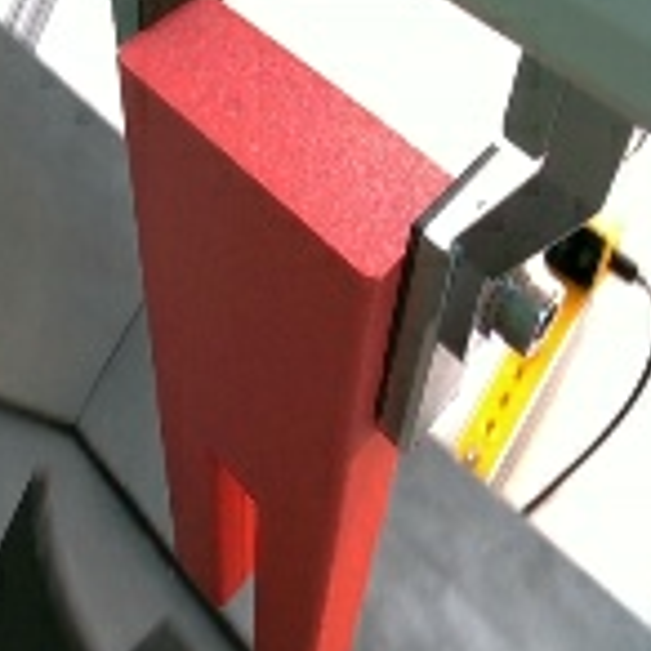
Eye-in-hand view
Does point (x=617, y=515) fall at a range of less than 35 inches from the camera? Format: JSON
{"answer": true}
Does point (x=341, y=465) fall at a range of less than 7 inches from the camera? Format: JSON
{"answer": true}
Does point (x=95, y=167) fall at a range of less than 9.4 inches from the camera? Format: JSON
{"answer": false}
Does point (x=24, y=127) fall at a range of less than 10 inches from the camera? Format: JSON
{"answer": false}
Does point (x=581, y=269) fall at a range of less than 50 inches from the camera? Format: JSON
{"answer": true}
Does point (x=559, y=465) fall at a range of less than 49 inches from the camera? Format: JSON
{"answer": true}
